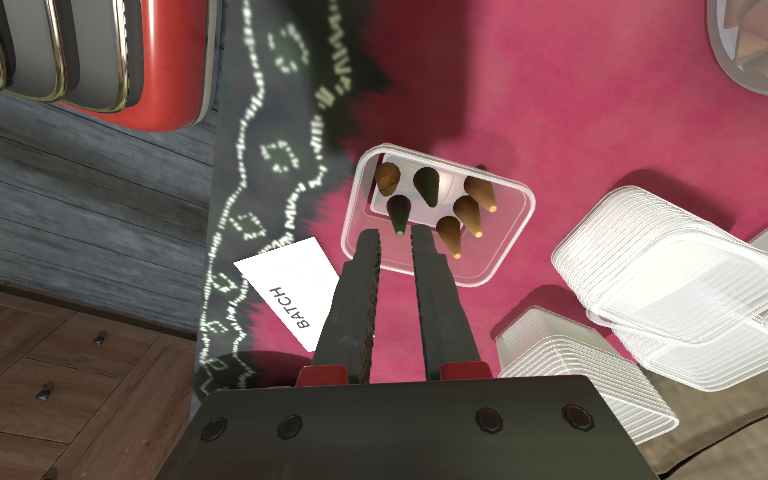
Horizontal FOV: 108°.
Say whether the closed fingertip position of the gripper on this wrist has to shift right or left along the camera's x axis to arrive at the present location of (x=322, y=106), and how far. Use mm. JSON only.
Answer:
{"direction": "left", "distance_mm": 44}

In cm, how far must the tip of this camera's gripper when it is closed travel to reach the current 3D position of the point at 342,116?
8.2

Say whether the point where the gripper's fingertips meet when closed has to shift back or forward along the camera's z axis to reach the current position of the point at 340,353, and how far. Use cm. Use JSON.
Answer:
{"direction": "back", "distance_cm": 8.7}

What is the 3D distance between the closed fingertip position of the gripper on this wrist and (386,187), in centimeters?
3.3

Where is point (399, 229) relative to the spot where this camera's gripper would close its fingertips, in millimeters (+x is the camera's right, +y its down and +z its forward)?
(2, -6, 3)

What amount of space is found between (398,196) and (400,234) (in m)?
0.036

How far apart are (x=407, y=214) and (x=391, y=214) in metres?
0.011

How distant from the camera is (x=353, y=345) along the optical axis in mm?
85

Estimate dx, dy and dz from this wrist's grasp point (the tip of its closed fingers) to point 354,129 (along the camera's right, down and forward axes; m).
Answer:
(-0.025, -0.069, 0.008)

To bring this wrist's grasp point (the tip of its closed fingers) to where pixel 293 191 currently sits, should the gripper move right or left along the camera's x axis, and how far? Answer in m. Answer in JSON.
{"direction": "left", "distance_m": 0.071}

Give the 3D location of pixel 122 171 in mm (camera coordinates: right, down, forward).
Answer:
(-924, -242, 1000)

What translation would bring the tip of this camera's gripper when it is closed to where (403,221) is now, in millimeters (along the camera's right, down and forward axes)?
(5, -11, 9)

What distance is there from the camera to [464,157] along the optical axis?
184 mm

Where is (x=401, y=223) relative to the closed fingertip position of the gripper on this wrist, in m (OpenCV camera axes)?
(0.004, -0.010, 0.007)

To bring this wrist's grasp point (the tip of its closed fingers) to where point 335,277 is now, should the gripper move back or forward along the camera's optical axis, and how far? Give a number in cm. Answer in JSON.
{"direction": "forward", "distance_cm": 7.3}

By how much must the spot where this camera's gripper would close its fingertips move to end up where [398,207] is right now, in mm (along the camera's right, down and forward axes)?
(3, -21, 18)

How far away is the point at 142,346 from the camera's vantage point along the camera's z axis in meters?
1.302

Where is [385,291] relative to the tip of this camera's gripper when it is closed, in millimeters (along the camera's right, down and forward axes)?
(-6, 46, 84)

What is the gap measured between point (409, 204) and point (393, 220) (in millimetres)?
23

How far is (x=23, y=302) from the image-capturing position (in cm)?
124.9
